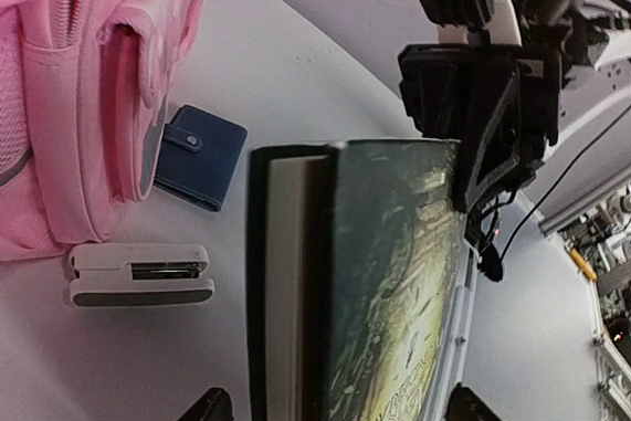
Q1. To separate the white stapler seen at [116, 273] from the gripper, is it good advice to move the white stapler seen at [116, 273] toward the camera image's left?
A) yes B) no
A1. A) yes

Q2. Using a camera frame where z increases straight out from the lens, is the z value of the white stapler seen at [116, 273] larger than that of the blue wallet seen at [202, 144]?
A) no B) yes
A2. A) no

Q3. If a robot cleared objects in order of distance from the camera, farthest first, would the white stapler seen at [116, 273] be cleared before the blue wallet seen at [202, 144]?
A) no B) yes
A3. A) no

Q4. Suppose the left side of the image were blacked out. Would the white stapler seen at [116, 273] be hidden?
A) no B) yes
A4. B) yes

